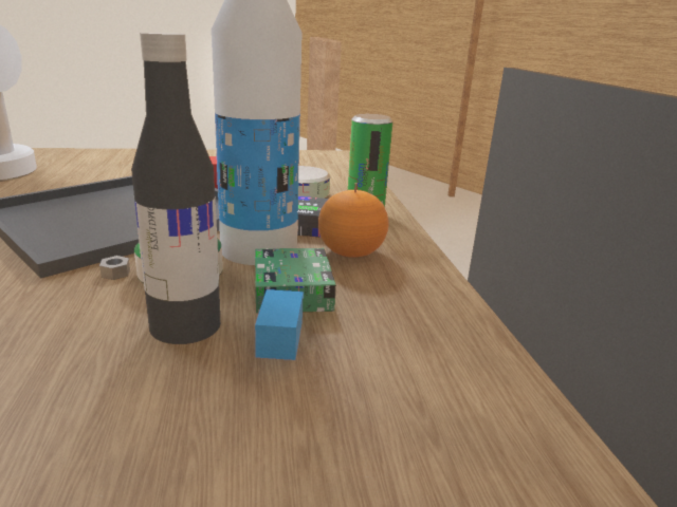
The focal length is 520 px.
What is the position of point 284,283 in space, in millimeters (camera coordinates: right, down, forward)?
(-49, 27, 460)

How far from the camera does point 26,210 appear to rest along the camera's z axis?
0.66 metres

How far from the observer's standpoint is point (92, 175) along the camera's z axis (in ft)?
2.73

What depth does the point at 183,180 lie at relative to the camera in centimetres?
36.2

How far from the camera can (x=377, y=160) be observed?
26.30 inches

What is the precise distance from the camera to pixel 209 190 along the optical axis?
1.260 feet

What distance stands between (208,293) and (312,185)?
1.209 ft

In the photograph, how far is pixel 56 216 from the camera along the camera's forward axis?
0.65 metres

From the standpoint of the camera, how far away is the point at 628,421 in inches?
29.36

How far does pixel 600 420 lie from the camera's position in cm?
80.5

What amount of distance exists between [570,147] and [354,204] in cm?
49.6

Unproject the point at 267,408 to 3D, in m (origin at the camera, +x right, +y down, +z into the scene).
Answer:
(-0.049, 0.106, 0.351)

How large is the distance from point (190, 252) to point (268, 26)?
225 millimetres

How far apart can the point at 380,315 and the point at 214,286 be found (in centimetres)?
15.3

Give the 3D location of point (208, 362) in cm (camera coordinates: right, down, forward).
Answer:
(-10.0, 8.4, 39.4)

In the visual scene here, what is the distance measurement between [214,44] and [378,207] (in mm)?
231

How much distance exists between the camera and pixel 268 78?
0.48 m

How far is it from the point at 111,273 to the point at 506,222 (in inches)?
32.21
